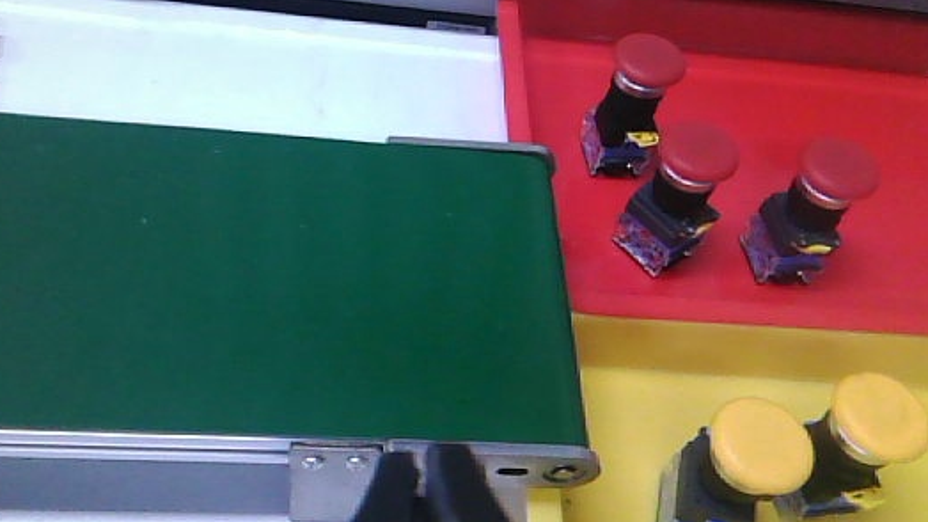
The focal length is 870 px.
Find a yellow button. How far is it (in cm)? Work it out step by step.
Position in the image: (760, 448)
Edge pixels: (710, 446), (811, 446)
Apparent span = 811 - 710 = 101 px
Real span ≈ 3.7 cm
Distance = focal length · real span / apparent span = 870 · 3.7 / 101 = 31.9 cm
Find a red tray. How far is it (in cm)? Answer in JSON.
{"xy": [785, 75], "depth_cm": 56.9}
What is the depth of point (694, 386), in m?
0.419
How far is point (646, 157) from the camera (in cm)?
47.4
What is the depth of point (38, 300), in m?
0.327
